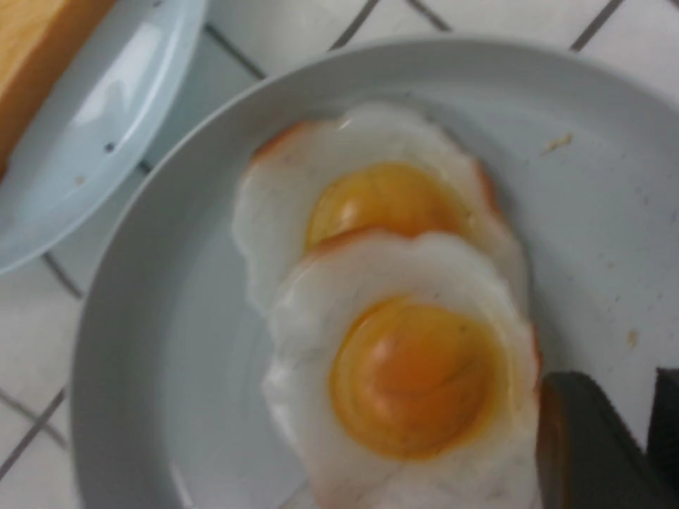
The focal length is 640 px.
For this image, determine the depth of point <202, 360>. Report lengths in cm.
18.5 cm
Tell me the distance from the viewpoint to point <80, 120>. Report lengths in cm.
18.8 cm
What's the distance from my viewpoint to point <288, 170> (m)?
0.167 m
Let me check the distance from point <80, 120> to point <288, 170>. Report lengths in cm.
6.6 cm
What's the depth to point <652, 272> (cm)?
15.9 cm
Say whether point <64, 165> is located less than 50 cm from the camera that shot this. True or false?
true
